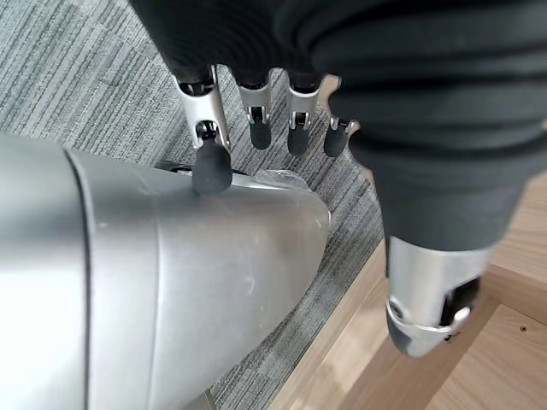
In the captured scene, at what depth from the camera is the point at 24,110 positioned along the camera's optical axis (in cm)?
44.1

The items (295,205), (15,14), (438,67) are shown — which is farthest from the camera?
(15,14)

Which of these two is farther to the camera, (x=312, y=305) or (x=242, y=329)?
(x=312, y=305)

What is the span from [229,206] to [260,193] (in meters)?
0.033

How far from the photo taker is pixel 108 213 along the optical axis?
77 millimetres

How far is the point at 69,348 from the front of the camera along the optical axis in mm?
68

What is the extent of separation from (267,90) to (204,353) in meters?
0.132

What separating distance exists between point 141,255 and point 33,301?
2.6 centimetres

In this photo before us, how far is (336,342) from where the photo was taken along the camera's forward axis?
59.1 centimetres

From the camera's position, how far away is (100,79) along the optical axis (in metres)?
0.458

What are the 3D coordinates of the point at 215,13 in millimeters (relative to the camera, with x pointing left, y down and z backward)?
(15, -50, -64)

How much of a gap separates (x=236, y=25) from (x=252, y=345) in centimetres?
12.7

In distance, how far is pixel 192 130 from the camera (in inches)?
4.84

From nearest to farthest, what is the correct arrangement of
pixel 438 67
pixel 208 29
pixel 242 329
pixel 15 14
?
1. pixel 438 67
2. pixel 208 29
3. pixel 242 329
4. pixel 15 14

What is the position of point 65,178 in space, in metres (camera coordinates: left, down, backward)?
(0.059, -0.011, -0.073)

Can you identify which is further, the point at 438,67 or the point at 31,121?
the point at 31,121

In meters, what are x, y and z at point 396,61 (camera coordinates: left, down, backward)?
(-0.021, -0.028, -0.048)

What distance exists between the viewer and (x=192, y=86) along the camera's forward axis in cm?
11.0

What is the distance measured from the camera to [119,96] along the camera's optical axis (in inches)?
18.44

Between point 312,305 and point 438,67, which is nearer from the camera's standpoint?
point 438,67

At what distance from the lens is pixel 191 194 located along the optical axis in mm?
104

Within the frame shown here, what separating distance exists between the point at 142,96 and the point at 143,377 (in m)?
0.518

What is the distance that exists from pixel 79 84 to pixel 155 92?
121 millimetres
